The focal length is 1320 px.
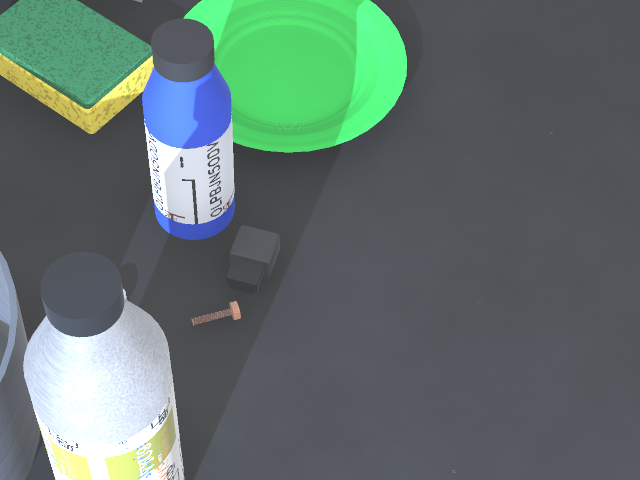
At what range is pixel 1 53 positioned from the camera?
0.77m

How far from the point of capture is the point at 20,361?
0.59 metres

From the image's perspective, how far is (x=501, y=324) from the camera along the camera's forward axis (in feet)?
2.30

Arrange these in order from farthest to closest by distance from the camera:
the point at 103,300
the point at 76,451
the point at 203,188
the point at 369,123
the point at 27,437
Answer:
1. the point at 369,123
2. the point at 203,188
3. the point at 27,437
4. the point at 76,451
5. the point at 103,300

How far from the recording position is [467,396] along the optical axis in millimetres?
676

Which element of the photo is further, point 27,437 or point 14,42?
point 14,42

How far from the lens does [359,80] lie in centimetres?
79.0

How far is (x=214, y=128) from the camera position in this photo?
2.156 ft

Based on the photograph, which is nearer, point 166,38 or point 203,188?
point 166,38

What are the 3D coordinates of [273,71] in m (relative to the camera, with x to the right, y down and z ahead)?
(-0.028, -0.102, 0.795)

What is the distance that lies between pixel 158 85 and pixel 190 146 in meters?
0.04

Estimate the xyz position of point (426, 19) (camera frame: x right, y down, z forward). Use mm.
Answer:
(67, -139, 830)

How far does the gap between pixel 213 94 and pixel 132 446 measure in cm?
18.9

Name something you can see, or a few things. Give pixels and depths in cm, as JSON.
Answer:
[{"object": "plate", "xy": [304, 69], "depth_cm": 79.7}]

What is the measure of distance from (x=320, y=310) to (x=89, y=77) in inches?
7.59

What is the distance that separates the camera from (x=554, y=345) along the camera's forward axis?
0.70 meters

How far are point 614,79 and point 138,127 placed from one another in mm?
291

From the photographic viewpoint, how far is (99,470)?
554mm
